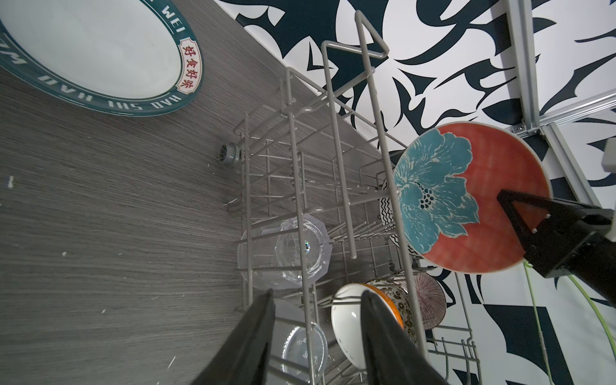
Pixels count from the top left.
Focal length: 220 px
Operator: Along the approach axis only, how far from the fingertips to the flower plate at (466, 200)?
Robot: Counting only the direction the gripper points, the flower plate at (466, 200) is ahead of the jaw tips by 230 millimetres.
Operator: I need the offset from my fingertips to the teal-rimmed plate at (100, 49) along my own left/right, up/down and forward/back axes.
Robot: In the end effector's own frame, reaching the teal-rimmed plate at (100, 49) takes a move of 240 millimetres left, 106 millimetres up and 217 millimetres forward.
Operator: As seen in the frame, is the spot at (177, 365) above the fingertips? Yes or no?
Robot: No.
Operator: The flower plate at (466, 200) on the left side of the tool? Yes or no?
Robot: No
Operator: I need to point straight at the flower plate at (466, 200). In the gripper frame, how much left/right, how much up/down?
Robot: Aligning the claw with the flower plate at (466, 200) in the tool frame takes 239 millimetres right and 84 millimetres down.
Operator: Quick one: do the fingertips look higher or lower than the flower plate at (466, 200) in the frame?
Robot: The fingertips are lower in the frame.
